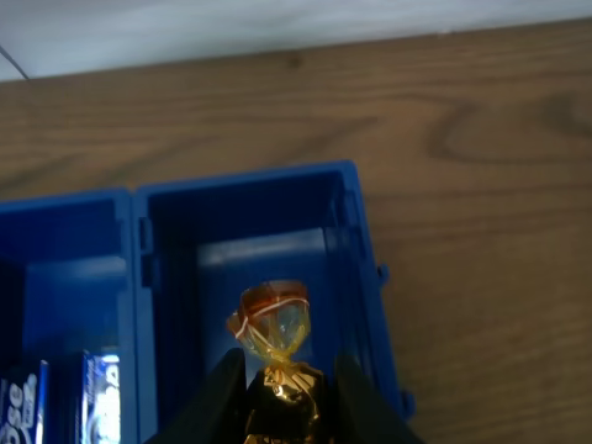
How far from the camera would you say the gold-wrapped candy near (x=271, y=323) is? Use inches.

~3.6 inches

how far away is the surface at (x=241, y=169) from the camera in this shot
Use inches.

~10.7 inches

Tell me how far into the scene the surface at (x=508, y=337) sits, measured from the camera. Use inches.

~9.6 inches

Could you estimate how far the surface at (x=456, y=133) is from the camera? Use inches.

~11.3 inches

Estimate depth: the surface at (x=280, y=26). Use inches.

~10.8 inches

